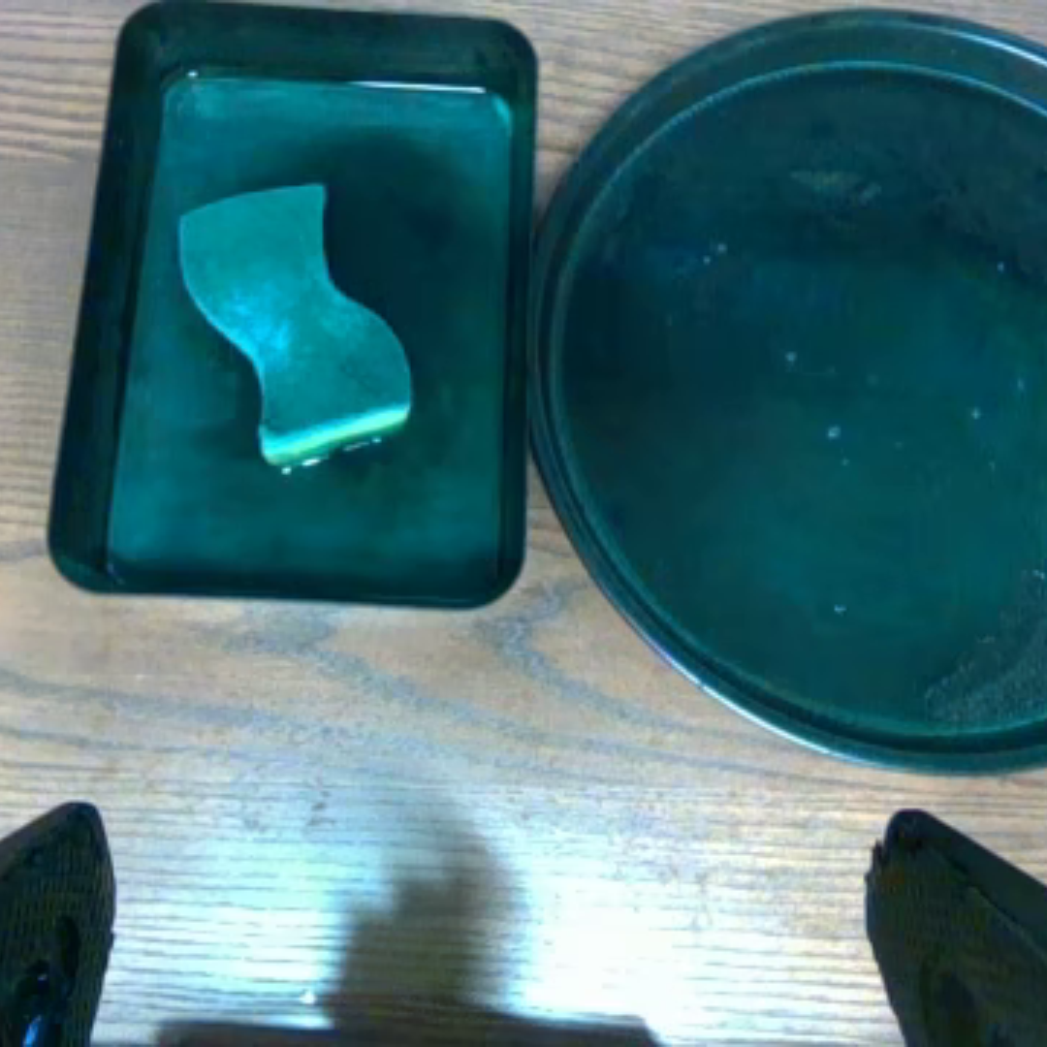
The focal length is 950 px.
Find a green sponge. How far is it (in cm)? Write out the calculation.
Pixel: (321, 347)
Edges: (240, 196), (351, 443)
Apparent size = sqrt((351 - 240)**2 + (443 - 196)**2) = 271 px
Physical size ~ 11.8 cm
Distance from the camera = focal length * physical size / apparent size = 950 * 11.8 / 271 = 41.4 cm
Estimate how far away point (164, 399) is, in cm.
41.6
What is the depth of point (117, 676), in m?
0.39
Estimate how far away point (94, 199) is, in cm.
39.6
